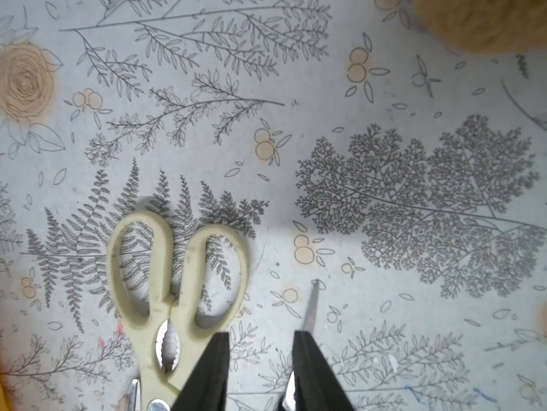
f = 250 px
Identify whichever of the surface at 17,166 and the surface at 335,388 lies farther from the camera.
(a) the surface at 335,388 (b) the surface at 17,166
(b) the surface at 17,166

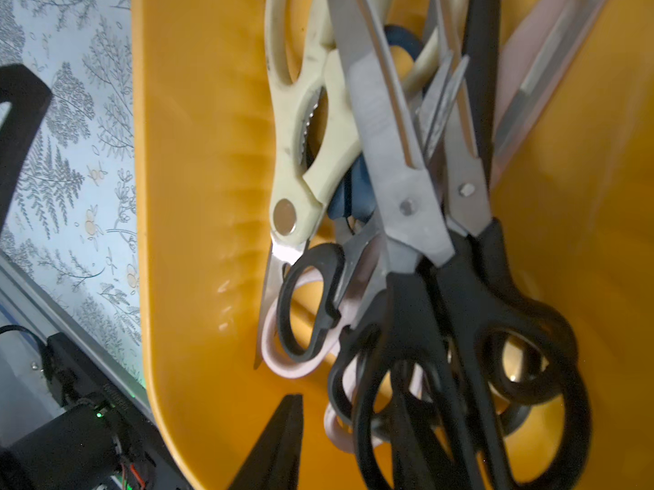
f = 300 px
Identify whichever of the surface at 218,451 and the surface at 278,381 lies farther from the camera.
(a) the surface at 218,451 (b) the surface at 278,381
(b) the surface at 278,381

